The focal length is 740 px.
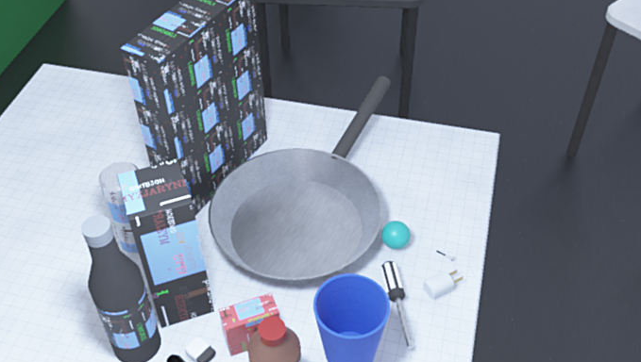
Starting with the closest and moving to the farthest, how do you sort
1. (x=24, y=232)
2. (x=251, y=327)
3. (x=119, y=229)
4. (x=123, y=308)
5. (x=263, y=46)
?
1. (x=123, y=308)
2. (x=251, y=327)
3. (x=119, y=229)
4. (x=24, y=232)
5. (x=263, y=46)

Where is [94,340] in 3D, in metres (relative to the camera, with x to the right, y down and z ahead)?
(-0.285, 0.202, 0.935)

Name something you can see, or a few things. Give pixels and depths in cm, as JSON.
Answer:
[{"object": "cup", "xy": [350, 317], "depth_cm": 92.0}, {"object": "charger", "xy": [440, 284], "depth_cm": 96.3}, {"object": "bottle", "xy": [276, 360], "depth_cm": 80.3}]

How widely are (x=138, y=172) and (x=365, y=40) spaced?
170.2 centimetres

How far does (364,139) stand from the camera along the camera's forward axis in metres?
1.18

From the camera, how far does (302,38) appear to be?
2455mm

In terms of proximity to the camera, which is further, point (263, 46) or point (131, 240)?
point (263, 46)

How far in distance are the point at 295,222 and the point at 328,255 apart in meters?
0.07

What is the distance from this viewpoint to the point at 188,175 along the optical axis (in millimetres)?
1016

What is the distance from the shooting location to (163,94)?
2.952 ft

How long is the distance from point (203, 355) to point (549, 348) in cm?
99.9

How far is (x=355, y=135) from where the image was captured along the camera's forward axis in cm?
111.8

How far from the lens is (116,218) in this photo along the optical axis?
97.5 centimetres

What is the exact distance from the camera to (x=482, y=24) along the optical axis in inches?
98.06

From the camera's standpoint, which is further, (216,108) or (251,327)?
(216,108)

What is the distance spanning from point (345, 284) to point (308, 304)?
0.349 ft

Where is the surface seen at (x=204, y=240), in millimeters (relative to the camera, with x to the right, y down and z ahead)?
(-163, 84, 1044)

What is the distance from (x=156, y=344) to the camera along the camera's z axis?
2.992ft
